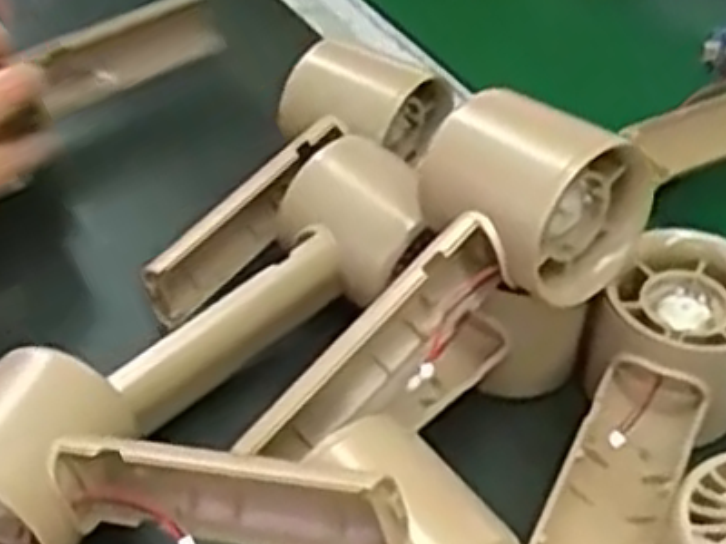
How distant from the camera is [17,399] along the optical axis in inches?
14.02

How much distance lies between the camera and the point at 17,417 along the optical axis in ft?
1.165

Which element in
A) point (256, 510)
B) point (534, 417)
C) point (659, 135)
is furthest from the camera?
point (659, 135)

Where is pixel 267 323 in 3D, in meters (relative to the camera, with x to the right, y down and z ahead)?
(-0.034, 0.019, 0.420)

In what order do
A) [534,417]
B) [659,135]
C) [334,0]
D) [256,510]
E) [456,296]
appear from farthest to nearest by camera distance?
[334,0], [659,135], [534,417], [456,296], [256,510]

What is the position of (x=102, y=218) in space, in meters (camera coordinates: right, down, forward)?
(-0.126, -0.026, 0.560)

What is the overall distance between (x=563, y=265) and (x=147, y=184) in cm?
25.3

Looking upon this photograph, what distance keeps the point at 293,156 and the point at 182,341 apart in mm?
104

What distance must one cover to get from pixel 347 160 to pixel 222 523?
0.168m

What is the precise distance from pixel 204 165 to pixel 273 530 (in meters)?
0.284

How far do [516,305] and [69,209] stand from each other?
0.245 meters

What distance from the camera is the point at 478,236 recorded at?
37.4cm

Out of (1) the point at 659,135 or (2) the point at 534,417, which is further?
(1) the point at 659,135

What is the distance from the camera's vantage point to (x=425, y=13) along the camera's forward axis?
78.1 cm

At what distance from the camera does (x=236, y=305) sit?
1.353ft

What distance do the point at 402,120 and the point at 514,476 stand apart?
0.152 metres

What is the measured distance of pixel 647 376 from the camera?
0.390 metres

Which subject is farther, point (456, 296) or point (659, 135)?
point (659, 135)

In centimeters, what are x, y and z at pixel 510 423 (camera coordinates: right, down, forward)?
(5.4, 5.6, 43.4)

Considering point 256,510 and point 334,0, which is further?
point 334,0

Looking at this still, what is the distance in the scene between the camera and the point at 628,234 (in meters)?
0.398

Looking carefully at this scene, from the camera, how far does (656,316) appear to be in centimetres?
40.2

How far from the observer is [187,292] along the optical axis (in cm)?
46.1
